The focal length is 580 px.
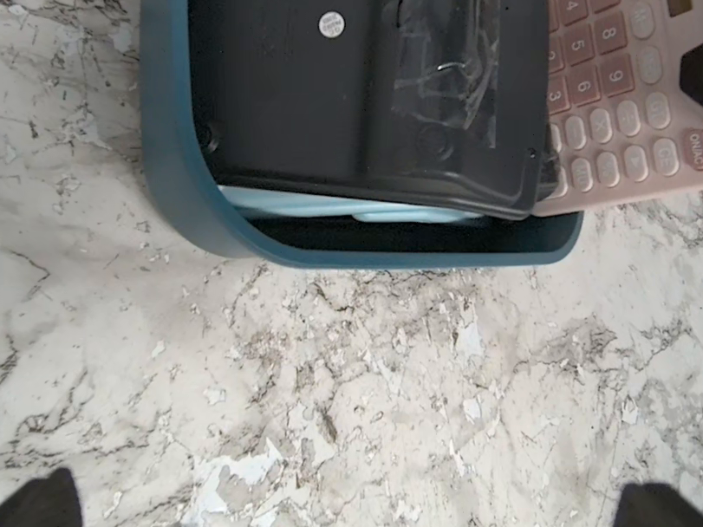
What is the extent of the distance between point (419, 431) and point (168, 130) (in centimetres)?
20.4

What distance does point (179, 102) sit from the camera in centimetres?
17.7

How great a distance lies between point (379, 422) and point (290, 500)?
2.32 inches

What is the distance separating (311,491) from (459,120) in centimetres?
16.9

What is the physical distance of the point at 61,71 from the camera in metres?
0.217

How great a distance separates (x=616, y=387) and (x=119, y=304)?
37.4cm

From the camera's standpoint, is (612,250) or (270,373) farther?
(612,250)

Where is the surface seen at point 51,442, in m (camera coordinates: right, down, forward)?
(-0.102, 0.056, 0.208)

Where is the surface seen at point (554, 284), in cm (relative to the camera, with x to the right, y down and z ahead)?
(14.3, 1.1, 42.1)

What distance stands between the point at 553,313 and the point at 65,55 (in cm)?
33.8

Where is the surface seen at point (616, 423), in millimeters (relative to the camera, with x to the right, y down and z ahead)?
(193, 105, 448)

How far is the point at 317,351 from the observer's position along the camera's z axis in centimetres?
28.3

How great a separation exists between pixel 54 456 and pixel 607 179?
9.53 inches

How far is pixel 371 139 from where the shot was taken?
0.198 m

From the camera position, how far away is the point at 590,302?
1.477 feet

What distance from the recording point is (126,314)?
22.7cm

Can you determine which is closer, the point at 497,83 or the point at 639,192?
the point at 497,83

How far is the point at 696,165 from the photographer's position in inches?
9.01

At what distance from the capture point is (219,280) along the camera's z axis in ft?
0.831

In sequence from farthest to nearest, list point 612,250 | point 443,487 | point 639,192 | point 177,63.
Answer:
point 612,250 > point 443,487 > point 639,192 > point 177,63

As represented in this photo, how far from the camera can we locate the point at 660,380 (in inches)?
19.80

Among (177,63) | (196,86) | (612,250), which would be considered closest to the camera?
(177,63)

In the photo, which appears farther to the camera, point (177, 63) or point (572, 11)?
point (572, 11)
